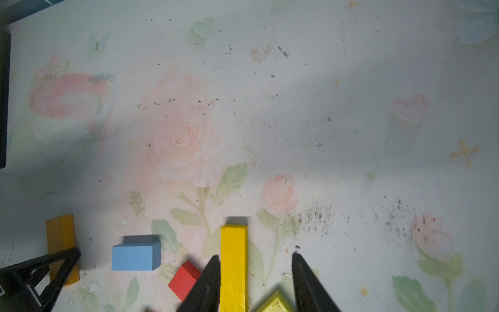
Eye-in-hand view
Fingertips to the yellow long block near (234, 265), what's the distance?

approximately 12.2 centimetres

